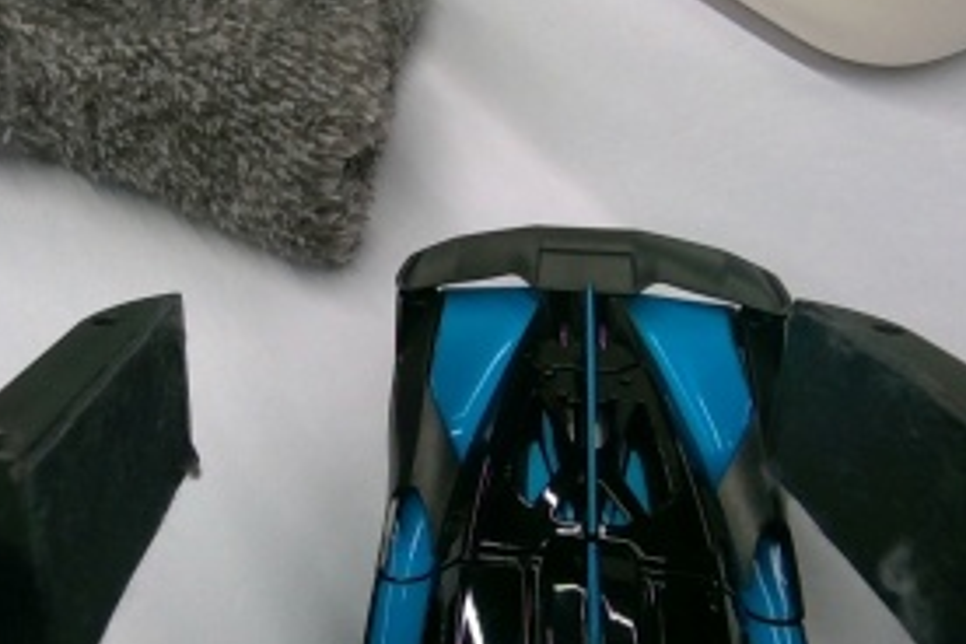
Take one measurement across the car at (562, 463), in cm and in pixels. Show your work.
Actual span ≈ 5.8 cm
Endpoints: (390, 463), (764, 463)
Apparent span = 764 - 390 = 374 px
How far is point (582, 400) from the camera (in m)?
0.12
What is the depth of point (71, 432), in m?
0.07
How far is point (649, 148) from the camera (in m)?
0.19
